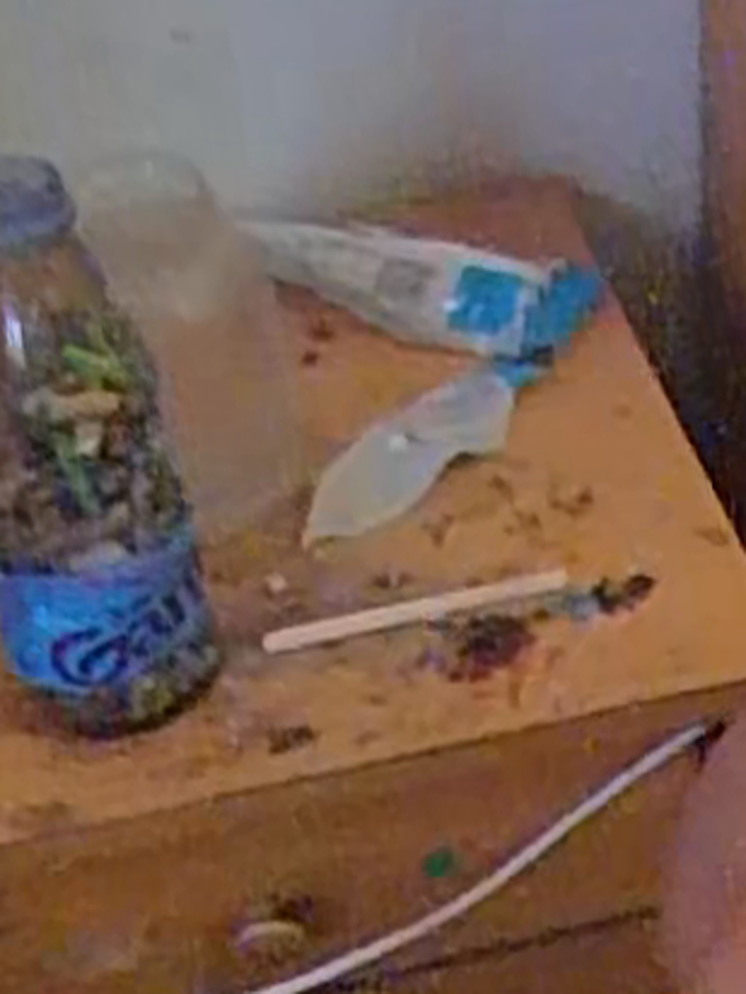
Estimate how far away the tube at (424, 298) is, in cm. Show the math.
Endpoints: (242, 227), (601, 294)
True size ≈ 15.5 cm
Apparent size = √((601 - 242)² + (294 - 227)²) = 365 px
Focal length ≈ 1780 px
Distance = focal length · true size / apparent size = 1780 · 15.5 / 365 = 75.6 cm
